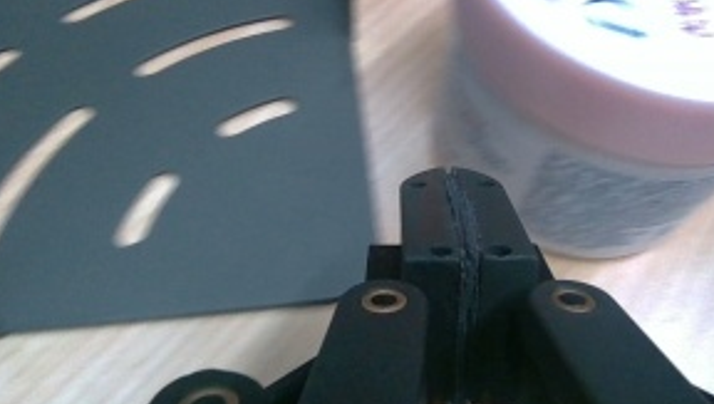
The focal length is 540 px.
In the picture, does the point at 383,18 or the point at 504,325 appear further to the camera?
the point at 383,18

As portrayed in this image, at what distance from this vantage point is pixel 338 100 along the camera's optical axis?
0.603 feet

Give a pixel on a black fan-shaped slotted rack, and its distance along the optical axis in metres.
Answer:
(105, 137), 0.174 metres

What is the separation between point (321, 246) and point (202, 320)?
3.7 cm

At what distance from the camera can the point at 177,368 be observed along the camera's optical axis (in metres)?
0.140

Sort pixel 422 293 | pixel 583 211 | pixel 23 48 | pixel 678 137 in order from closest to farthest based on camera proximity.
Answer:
pixel 422 293
pixel 678 137
pixel 583 211
pixel 23 48

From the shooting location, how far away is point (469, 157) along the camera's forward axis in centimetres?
14.9

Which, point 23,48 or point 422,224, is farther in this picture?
point 23,48

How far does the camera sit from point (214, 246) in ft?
0.510

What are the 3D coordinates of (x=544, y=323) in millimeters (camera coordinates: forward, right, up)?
(64, 23, -15)

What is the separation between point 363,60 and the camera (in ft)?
0.641

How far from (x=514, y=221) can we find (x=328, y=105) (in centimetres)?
11.0

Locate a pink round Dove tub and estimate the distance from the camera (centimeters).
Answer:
(650, 63), 10.0 centimeters

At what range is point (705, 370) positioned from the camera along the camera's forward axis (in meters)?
0.139

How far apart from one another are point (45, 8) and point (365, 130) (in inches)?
5.08

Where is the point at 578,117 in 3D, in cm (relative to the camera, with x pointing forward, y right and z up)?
(10.8, 4.6, 1.8)

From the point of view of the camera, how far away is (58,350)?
0.464 ft

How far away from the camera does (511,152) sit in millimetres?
131

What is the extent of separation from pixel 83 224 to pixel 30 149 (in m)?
0.034
